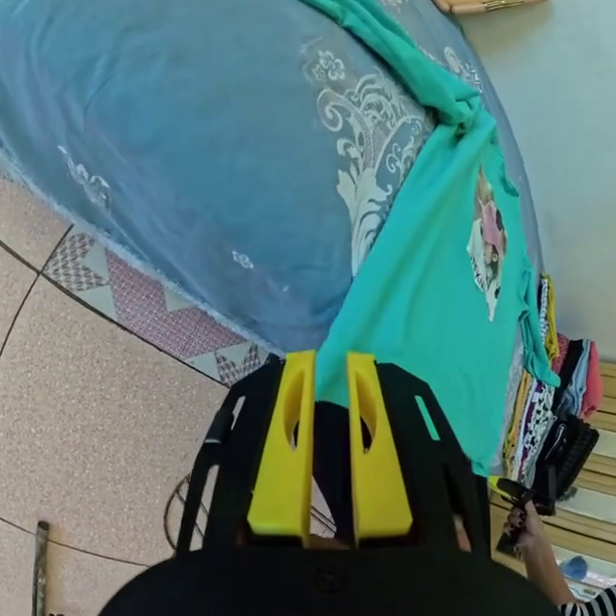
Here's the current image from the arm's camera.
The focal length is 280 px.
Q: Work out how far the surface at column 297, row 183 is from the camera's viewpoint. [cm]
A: 23.9 cm
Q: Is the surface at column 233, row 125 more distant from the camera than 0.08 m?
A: yes
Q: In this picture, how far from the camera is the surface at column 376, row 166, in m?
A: 0.304 m
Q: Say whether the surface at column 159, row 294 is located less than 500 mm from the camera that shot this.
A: no
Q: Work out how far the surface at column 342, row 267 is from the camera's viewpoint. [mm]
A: 273 mm
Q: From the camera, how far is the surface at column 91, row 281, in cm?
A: 59.1 cm
